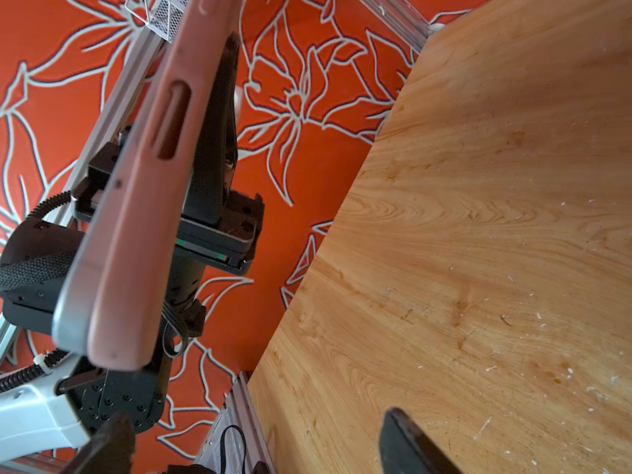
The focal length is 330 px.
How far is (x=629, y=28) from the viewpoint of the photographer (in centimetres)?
35.0

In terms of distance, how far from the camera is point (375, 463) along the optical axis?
33.6cm

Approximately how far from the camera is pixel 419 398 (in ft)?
1.097

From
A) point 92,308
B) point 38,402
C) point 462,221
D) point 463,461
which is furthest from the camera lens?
point 462,221

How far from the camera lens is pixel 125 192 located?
2.49 inches

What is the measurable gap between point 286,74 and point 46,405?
59.4 cm

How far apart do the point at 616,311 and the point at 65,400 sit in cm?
38.1

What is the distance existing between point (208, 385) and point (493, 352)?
21.15 inches

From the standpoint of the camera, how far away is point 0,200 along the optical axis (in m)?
0.457

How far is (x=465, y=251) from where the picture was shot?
371 millimetres

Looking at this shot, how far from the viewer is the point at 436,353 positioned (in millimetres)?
342

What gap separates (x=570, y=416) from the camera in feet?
0.811

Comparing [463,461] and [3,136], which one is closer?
[463,461]

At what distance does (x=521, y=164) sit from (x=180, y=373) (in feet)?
2.042

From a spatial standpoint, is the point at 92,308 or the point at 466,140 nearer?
the point at 92,308

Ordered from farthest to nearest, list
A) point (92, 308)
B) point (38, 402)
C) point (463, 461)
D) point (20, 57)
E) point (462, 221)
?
1. point (20, 57)
2. point (462, 221)
3. point (463, 461)
4. point (38, 402)
5. point (92, 308)

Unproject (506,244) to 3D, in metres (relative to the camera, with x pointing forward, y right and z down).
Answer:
(0.341, 0.170, 0.007)

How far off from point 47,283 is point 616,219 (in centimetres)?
39.8

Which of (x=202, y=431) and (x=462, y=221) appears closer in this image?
(x=462, y=221)

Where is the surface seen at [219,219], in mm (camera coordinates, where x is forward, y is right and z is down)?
(164, -51, -8)

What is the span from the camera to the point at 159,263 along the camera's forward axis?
6.4 centimetres

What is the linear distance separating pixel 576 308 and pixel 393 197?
27.7cm

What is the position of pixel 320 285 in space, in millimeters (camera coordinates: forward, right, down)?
(569, 2, 76)
